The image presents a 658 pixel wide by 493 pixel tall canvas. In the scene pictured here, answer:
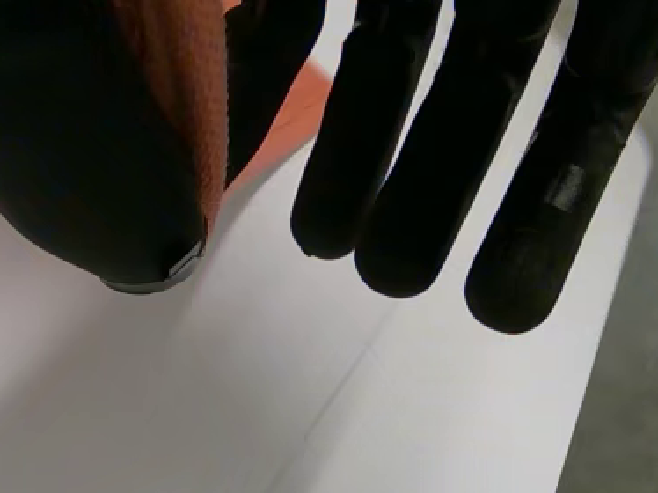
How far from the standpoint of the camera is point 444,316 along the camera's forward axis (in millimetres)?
375

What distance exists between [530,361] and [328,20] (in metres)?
0.25

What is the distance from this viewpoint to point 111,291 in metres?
0.27

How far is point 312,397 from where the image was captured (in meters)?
0.30

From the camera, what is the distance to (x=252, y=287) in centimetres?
31.1

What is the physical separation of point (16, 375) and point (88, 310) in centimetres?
3.8

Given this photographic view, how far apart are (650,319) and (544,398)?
0.49 metres

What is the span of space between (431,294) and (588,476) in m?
0.73

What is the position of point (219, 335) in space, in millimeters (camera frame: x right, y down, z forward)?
(-46, 37, 287)

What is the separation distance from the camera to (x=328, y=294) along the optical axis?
33.5 cm

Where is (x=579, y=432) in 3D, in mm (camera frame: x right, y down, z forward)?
(341, 253, 938)

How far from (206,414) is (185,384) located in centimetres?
1.4

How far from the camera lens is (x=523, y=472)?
0.35m

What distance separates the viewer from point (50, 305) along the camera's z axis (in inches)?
9.88

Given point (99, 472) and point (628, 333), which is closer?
point (99, 472)

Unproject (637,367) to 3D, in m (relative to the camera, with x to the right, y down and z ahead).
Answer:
(0.374, 0.147, 0.845)

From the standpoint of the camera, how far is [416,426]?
0.32m

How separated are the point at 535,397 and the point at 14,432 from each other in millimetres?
275

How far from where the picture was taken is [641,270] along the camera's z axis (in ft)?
2.57
